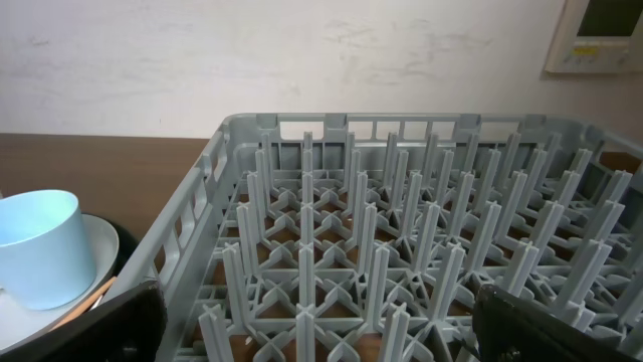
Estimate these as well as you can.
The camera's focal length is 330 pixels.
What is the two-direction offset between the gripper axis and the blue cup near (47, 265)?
It's 21.5 cm left and 9.7 cm down in the gripper's frame.

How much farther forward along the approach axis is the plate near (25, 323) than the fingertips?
Looks like 12.4 cm.

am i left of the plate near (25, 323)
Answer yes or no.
No

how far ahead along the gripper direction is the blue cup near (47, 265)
13.0 cm forward.

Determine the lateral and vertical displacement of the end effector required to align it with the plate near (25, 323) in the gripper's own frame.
In the end effector's frame, pointing the fingers straight at the plate near (25, 323) calls for a shift of 24.7 cm left and 15.1 cm down.

